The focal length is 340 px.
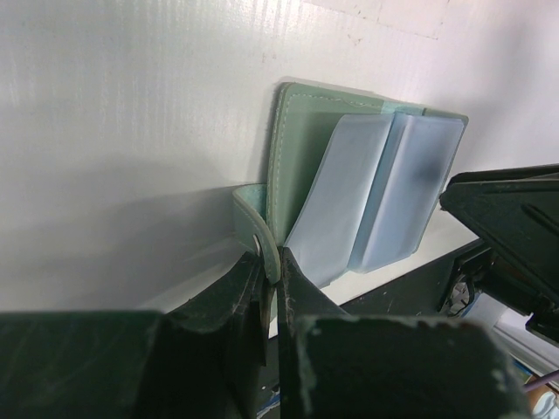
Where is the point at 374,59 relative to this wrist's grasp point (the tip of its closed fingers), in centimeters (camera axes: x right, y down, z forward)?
(4.5, -8.4, 0.1)

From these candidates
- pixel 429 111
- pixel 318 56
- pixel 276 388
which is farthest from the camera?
pixel 429 111

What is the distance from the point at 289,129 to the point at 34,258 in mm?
95

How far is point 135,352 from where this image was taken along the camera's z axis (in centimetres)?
3.2

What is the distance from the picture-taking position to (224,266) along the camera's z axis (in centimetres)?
15.0

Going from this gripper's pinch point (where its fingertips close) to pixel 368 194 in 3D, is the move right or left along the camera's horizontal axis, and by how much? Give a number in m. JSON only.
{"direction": "right", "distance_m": 0.048}

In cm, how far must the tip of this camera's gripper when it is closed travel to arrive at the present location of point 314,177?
3.7

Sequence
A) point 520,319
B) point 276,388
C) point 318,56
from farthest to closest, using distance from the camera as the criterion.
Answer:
1. point 520,319
2. point 318,56
3. point 276,388

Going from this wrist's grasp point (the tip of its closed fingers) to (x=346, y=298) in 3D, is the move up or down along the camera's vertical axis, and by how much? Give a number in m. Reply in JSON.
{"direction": "down", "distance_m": 0.044}

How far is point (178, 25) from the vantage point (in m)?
0.097

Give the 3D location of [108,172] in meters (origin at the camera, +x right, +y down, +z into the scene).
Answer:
(-0.053, -0.012, 0.103)

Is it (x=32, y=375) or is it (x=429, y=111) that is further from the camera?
(x=429, y=111)

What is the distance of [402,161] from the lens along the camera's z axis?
0.178m

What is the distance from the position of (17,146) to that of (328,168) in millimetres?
105

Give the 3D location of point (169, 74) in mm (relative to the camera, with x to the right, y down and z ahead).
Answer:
(-34, -41, 101)

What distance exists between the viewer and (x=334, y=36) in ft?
0.433

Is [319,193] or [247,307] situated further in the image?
[319,193]

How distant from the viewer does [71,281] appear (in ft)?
0.363

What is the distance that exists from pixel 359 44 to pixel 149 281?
12.8cm

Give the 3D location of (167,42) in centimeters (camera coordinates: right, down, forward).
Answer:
(-3.3, -4.9, 9.7)

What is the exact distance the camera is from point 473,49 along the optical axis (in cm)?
19.6

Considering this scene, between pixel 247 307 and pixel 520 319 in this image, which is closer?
pixel 247 307

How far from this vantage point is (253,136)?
0.425 feet

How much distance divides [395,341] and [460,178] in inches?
8.19

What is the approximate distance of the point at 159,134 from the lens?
0.107m

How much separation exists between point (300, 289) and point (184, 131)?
0.063 metres

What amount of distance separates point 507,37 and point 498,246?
0.143 meters
